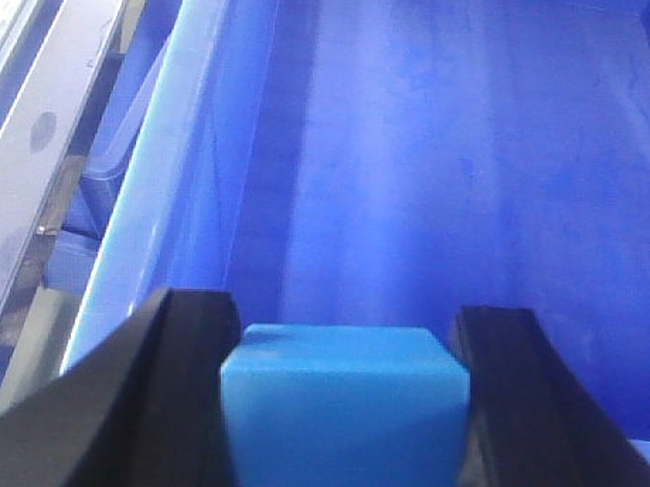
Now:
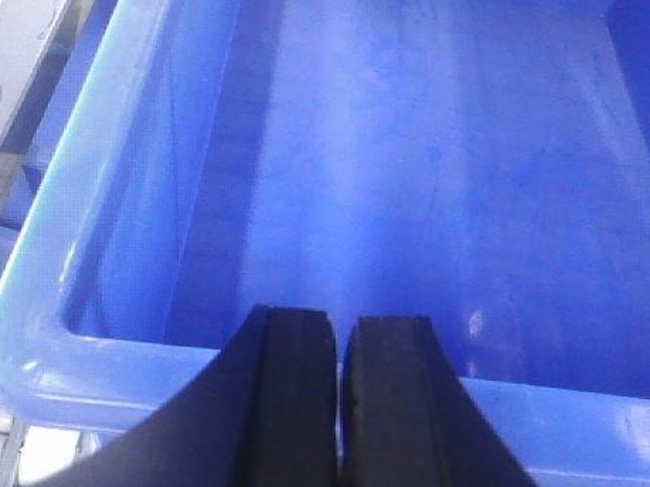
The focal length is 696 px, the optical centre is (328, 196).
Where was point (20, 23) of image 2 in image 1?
[70, 51]
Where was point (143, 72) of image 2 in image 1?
[188, 131]
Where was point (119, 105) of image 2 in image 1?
[167, 166]
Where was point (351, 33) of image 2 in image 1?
[385, 44]
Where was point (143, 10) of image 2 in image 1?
[186, 68]
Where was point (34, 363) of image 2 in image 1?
hidden
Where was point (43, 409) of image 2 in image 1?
hidden
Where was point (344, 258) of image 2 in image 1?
[380, 273]
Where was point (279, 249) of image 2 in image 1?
[318, 266]
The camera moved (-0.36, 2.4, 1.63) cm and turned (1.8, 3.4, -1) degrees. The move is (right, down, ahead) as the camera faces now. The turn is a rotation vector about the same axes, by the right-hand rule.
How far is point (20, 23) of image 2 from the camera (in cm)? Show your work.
Match in image 1: (70, 51)
Lens distortion: small
With the camera's turn undone = (70, 51) rotated by (-1.8, -3.4, 1) degrees = (26, 66)
Disparity in y = 66 − 23 = 43 px
Pixels from centre = 66 − 196 = -130 px
Depth = (focal length × move down − pixels from centre × move ahead) / disparity = (696 × 2.4 − (-130) × 1.63) / 43 = (1670.4 − (-211.9)) / 43 = 1882.3 / 43 = 43.8 cm
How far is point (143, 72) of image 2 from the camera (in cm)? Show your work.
Match in image 1: (188, 131)
Lens distortion: small
With the camera's turn undone = (188, 131) rotated by (-1.8, -3.4, 1) degrees = (146, 149)
Disparity in y = 149 − 72 = 77 px
Pixels from centre = 149 − 196 = -47 px
Depth = (focal length × move down − pixels from centre × move ahead) / disparity = (696 × 2.4 − (-47) × 1.63) / 77 = (1670.4 − (-76.61)) / 77 = 1747.01 / 77 = 22.7 cm
